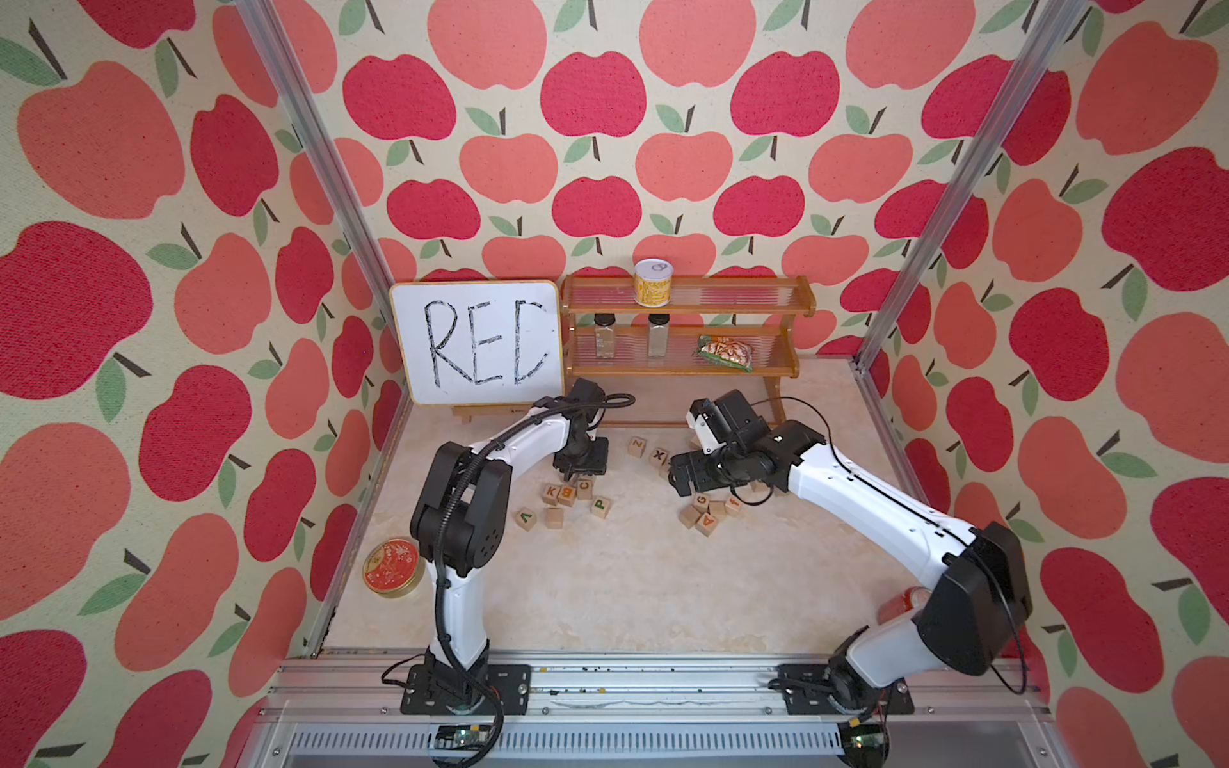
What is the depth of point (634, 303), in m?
0.929
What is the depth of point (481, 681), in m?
0.682
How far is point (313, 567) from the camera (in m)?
0.854
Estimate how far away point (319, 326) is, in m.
0.866
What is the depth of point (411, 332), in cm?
99.9
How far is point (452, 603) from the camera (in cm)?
57.8
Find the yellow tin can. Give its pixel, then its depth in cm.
(653, 280), 87.7 cm
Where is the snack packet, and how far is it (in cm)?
(739, 352), 95.4 cm
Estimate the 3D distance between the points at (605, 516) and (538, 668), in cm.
28.8
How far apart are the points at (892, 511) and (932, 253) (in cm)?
76.6
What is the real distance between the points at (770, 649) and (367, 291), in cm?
109.6
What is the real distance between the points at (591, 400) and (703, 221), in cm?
47.8
